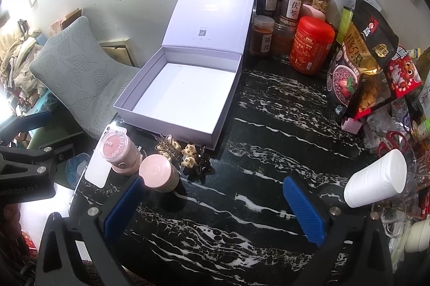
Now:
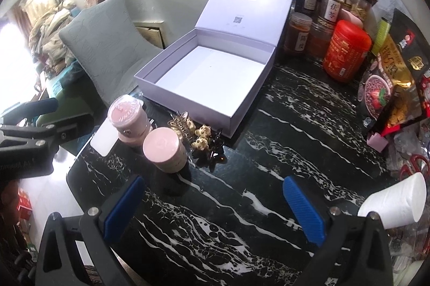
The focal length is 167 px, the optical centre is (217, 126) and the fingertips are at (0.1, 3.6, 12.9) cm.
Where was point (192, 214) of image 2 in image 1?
[195, 224]
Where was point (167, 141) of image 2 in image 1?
[160, 167]
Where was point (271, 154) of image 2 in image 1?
[253, 157]
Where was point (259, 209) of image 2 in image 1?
[252, 208]
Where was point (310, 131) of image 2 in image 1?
[285, 129]
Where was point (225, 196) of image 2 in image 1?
[220, 203]
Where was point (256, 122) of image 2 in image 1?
[234, 130]
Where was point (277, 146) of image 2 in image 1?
[257, 149]
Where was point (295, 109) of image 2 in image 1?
[268, 111]
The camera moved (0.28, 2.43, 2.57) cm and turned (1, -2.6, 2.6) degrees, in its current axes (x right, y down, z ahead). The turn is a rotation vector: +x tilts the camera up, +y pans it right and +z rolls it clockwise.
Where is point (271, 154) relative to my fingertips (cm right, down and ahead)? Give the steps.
Same point in image 1: (253, 157)
Lens distortion: too large to triangulate
Estimated depth ≈ 25.4 cm
Right of the camera ≈ 8.6 cm
Down from the camera ≈ 4.5 cm
Offset = (right, down, depth) - fingertips = (8.6, 4.5, 25.4) - (0.1, 3.6, 12.9) = (8.5, 0.9, 12.5) cm
Between the fingers? no
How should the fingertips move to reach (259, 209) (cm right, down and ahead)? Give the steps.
Same point in image 1: (252, 208)
Lens distortion: too large to triangulate
Estimated depth ≈ 21.1 cm
Right of the camera ≈ 5.9 cm
Down from the camera ≈ 11.8 cm
Offset = (right, down, depth) - fingertips = (5.9, 11.8, 21.1) - (0.1, 3.6, 12.9) = (5.8, 8.2, 8.2) cm
Between the fingers? no
